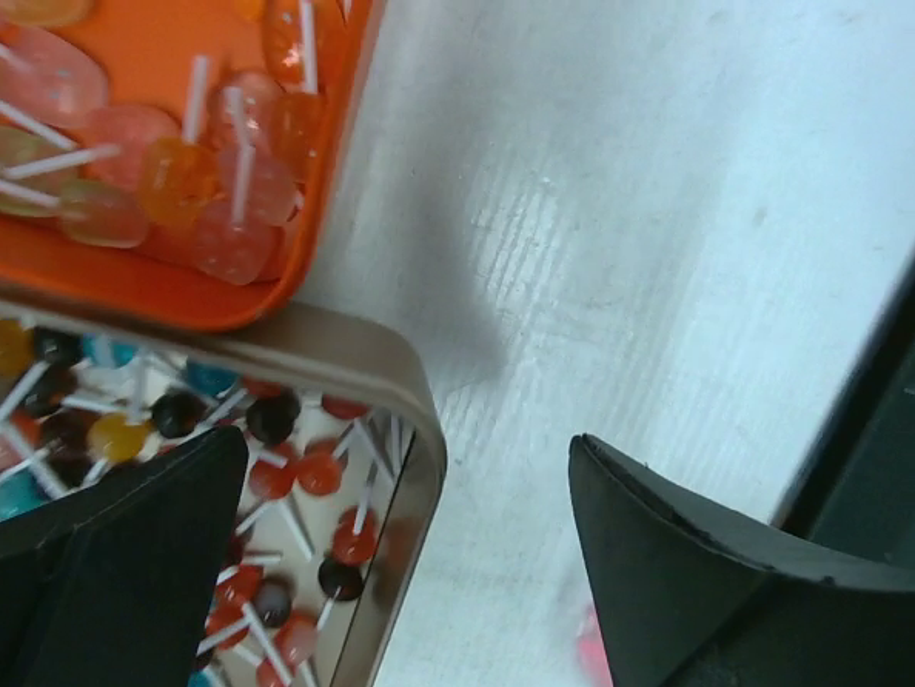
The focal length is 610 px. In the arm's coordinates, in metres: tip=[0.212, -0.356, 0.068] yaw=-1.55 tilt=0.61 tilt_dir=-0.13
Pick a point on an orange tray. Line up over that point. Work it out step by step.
Orange tray: at (145, 42)
Spot straight below the gripper: (395, 388)
Gap right in the picture ≈ -0.064 m
Gap up in the picture ≈ 0.096 m
Picture right, in the arm's axes = (cos(yaw), sin(yaw)) = (cos(-1.55), sin(-1.55)) = (0.021, -1.000)
Picture up, in the arm's axes = (-sin(yaw), cos(yaw)) = (1.000, 0.021)
Move = gap right * picture right + gap up * picture up = -0.064 * (0.021, -1.000) + 0.096 * (1.000, 0.021) = (0.095, 0.066) m
Target = tip + move = (0.212, -0.356) + (0.095, 0.066) = (0.307, -0.290) m
Distance to move = sqrt(0.095^2 + 0.066^2) = 0.116 m
Already lined up (within 0.02 m)? 0.116 >= 0.02, so no
